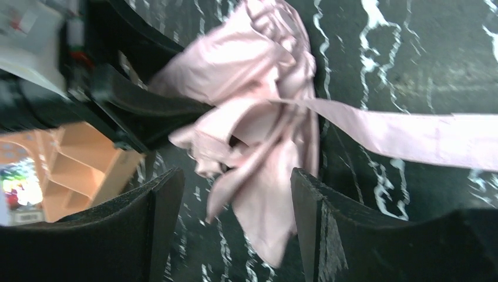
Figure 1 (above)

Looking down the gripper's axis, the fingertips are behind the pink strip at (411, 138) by 2.1 centimeters.
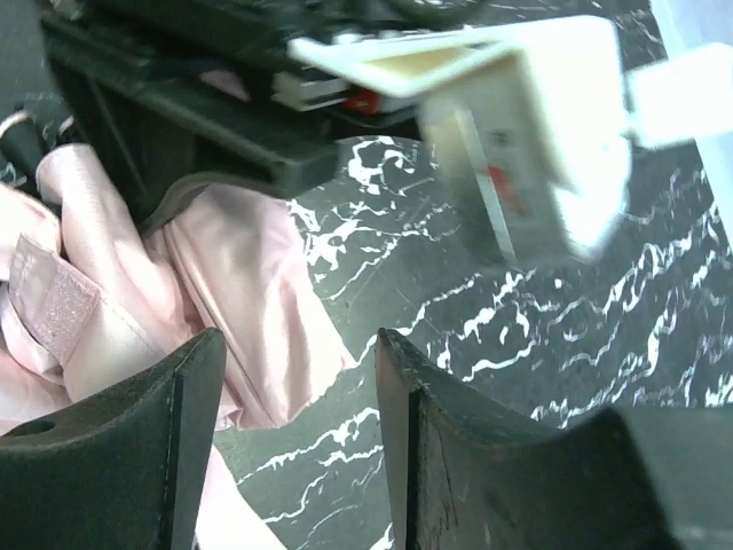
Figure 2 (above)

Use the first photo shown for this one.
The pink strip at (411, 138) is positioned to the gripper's right.
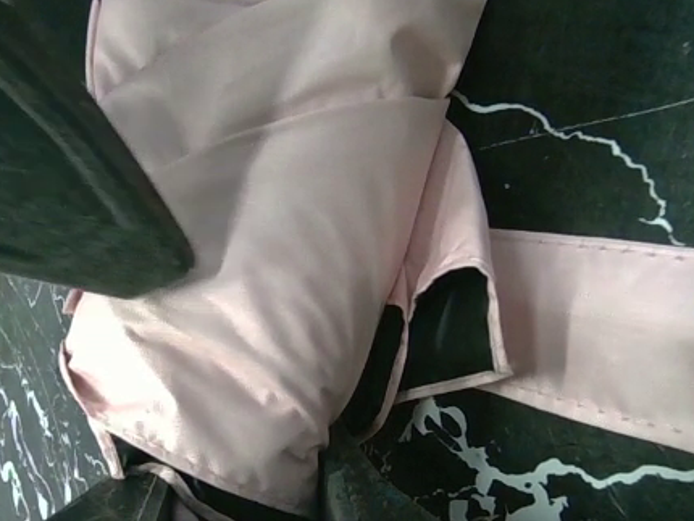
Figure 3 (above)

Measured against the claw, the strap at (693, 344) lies right.
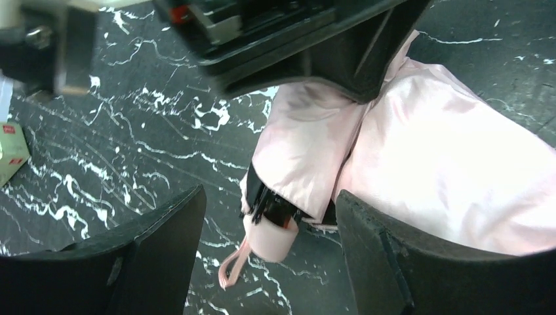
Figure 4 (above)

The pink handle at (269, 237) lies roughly 4.1 centimeters from the fingertips.
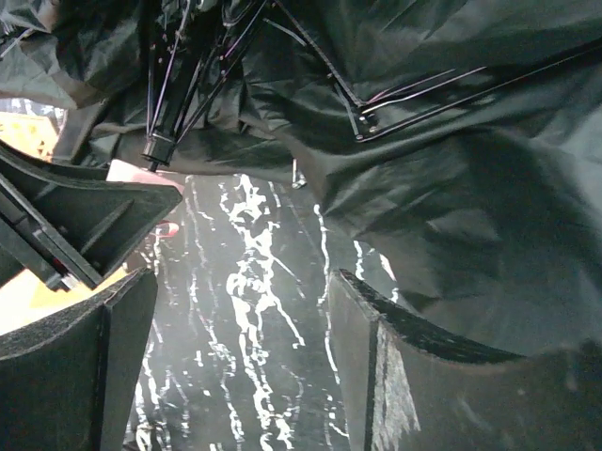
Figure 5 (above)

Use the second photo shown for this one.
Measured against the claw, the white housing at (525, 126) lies right.
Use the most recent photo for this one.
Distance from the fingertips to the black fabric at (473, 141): 16.4 centimeters.
